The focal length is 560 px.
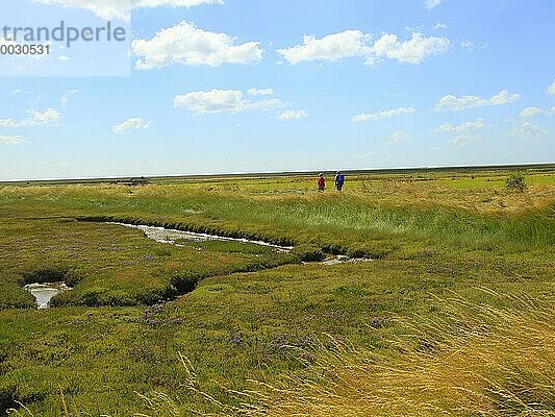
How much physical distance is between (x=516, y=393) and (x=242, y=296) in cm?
1108

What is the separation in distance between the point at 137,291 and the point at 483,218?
17.6 metres

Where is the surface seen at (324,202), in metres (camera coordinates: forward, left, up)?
(39.83, -3.33, 0.40)

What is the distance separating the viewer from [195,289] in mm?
18310

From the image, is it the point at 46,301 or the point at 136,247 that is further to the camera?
the point at 136,247

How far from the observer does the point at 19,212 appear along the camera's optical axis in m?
58.6

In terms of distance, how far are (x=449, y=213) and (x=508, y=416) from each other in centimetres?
2566

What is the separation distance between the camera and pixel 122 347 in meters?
11.5

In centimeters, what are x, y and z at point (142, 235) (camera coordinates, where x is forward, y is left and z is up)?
(3492, 838, -165)

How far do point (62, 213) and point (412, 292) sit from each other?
46.7 meters

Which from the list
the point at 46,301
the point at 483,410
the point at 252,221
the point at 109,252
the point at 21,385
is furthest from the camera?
the point at 252,221

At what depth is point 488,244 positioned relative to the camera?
77.1 feet

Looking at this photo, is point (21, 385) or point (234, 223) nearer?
point (21, 385)

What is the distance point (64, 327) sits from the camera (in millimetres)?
13237

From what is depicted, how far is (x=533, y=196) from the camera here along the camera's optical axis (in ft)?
92.1

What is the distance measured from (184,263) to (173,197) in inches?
1522

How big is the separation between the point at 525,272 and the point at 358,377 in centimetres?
1353

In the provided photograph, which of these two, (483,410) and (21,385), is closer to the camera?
(483,410)

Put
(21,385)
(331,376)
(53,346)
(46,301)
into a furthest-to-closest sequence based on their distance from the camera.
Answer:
(46,301) → (53,346) → (21,385) → (331,376)

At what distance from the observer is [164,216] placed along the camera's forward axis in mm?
46967

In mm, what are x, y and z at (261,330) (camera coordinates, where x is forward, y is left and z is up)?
(12186, 338, -2652)

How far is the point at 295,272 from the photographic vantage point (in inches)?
788

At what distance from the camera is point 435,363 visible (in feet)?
19.3
